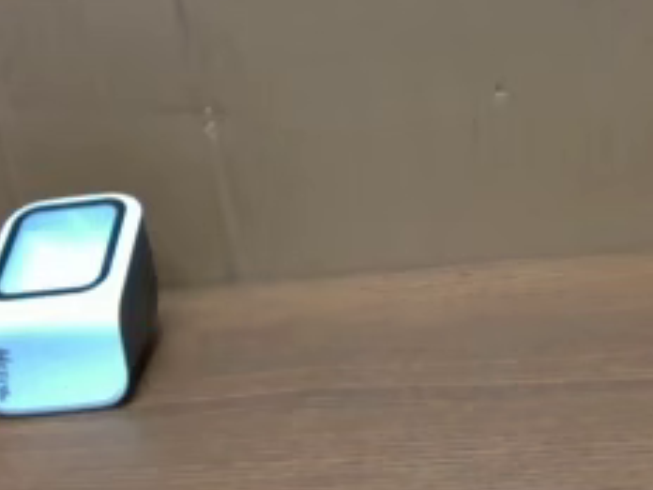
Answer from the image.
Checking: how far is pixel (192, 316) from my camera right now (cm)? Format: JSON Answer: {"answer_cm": 61.7}
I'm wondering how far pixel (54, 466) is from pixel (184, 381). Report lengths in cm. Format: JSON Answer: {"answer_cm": 9.2}
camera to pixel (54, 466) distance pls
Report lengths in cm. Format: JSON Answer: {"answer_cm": 47.0}
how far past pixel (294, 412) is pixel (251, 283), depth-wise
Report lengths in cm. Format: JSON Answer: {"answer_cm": 17.9}
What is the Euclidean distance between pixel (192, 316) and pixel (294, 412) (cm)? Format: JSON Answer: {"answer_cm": 15.7}
